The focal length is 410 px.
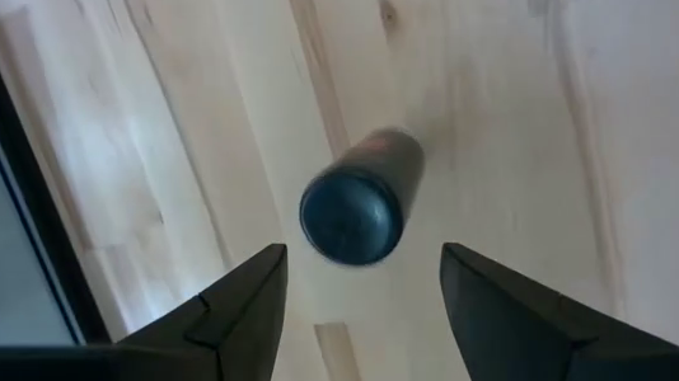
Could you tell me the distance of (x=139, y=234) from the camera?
28.7 cm

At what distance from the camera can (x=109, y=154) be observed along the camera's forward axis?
0.902 feet

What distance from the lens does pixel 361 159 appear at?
0.443 feet

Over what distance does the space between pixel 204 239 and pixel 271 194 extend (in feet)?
0.204

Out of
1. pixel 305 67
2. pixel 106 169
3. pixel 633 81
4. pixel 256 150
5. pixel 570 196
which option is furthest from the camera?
pixel 106 169

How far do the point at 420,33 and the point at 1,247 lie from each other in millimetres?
365

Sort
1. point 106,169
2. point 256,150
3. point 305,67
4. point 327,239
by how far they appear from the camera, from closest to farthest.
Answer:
point 327,239
point 305,67
point 256,150
point 106,169

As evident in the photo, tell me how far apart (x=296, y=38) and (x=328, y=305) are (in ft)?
0.515

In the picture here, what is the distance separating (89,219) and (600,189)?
32.4 cm

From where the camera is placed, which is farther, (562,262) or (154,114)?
(154,114)

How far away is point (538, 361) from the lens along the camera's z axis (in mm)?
67

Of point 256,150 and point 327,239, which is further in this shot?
point 256,150

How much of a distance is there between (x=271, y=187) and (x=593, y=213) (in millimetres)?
167

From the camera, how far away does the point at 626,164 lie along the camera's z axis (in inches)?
7.33

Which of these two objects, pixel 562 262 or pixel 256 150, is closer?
pixel 562 262

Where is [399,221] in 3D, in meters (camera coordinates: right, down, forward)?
(0.017, 0.009, 0.120)

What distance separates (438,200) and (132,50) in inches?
7.94

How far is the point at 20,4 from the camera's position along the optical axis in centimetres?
26.2

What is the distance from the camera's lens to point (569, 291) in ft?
0.687

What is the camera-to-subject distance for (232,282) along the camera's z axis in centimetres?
8.0

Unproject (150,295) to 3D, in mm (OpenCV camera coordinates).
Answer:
(-140, 78, 300)

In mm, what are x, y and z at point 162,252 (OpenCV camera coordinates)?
(-124, 43, 285)

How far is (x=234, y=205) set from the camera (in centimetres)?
25.6
